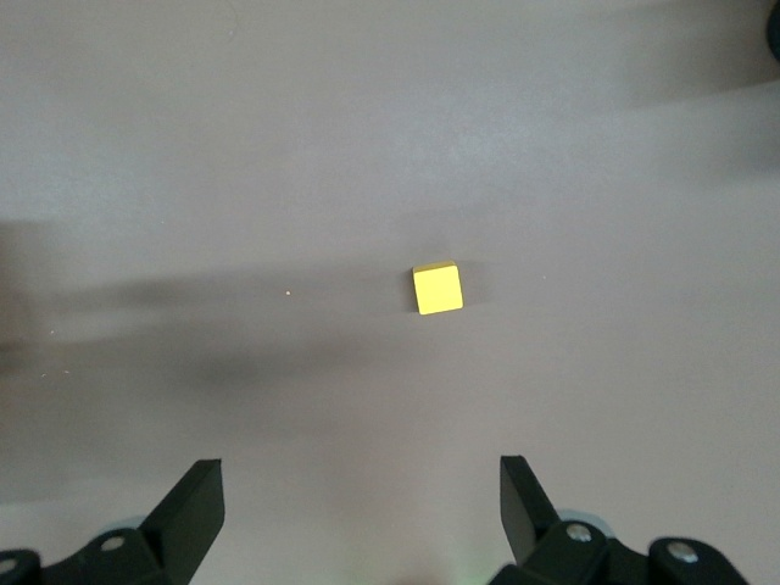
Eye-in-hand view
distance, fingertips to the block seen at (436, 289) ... 37.8 cm
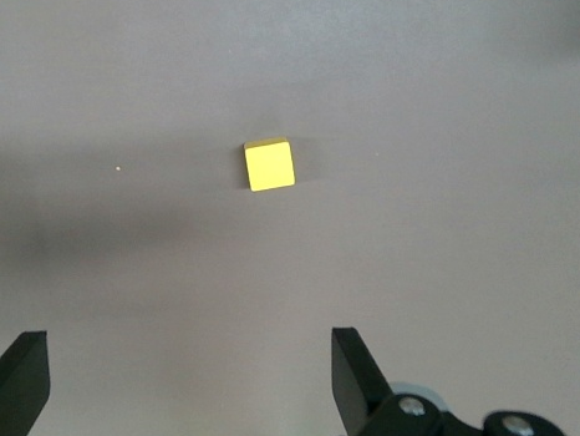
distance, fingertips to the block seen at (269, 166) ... 38.5 cm
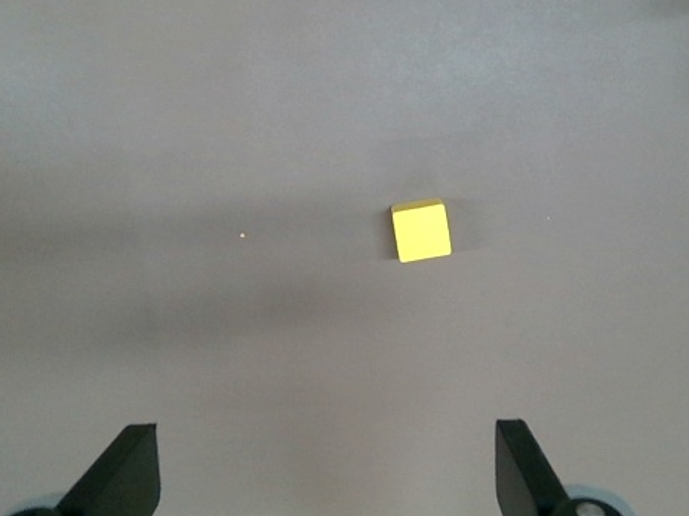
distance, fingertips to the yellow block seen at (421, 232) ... 38.8 cm
